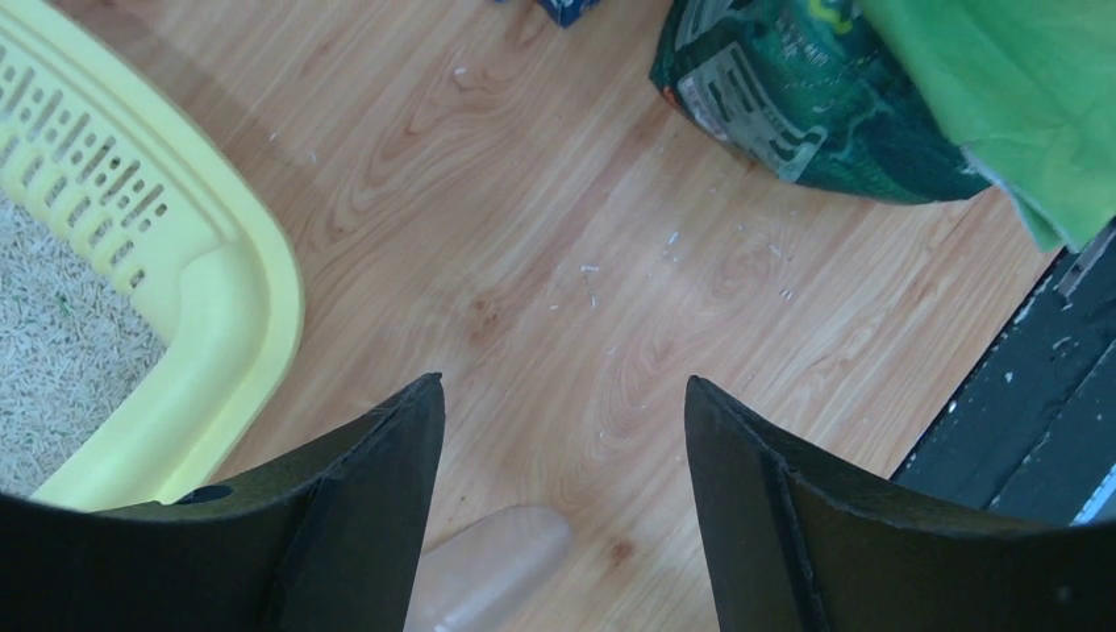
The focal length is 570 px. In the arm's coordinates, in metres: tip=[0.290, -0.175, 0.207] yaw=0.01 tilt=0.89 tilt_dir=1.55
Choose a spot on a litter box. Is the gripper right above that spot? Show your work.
Litter box: pixel (113, 170)
Spot straight below the gripper: (548, 348)
Error right in the image ≈ -0.185 m
Error up in the image ≈ 0.078 m
Image right, in the arm's axes = (cos(yaw), sin(yaw)) = (cos(0.01), sin(0.01)) = (1.000, 0.010)
Image up, in the arm's axes = (-sin(yaw), cos(yaw)) = (-0.010, 1.000)
Move = error right * image right + error up * image up = -0.185 * (1.000, 0.010) + 0.078 * (-0.010, 1.000) = (-0.186, 0.076) m
Goal = tip + move = (0.290, -0.175) + (-0.186, 0.076) = (0.104, -0.099) m
Distance to move = sqrt((-0.186)^2 + 0.076^2) = 0.201 m
Lined up (within 0.02 m)? 0.201 >= 0.02, so no
